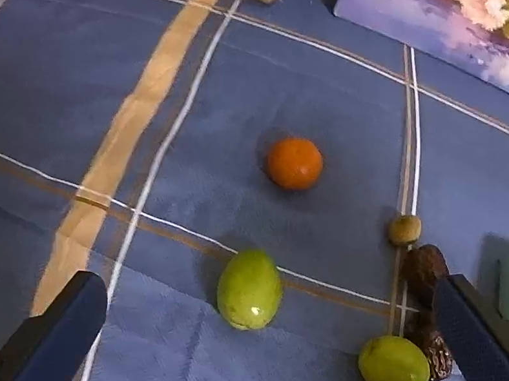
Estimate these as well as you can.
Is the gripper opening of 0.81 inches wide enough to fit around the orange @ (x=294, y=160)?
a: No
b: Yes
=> a
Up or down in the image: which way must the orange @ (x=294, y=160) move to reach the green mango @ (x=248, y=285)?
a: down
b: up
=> a
